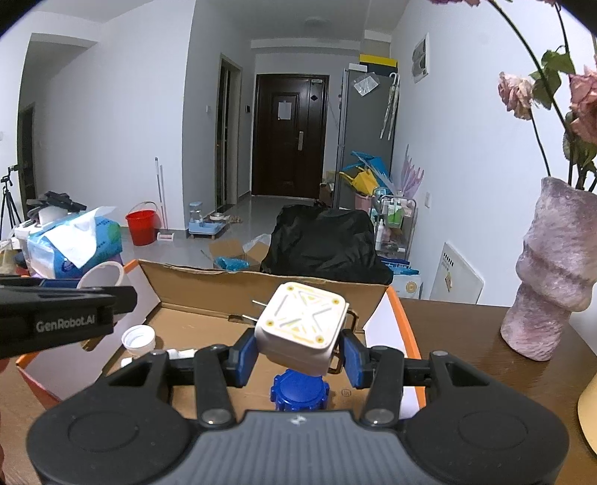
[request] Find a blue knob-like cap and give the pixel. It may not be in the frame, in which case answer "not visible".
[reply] (299, 390)
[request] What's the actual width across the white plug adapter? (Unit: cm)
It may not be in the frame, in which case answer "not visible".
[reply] 3.8
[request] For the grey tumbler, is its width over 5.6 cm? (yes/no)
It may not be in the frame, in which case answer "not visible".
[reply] not visible
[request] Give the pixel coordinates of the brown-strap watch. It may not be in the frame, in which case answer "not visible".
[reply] not visible
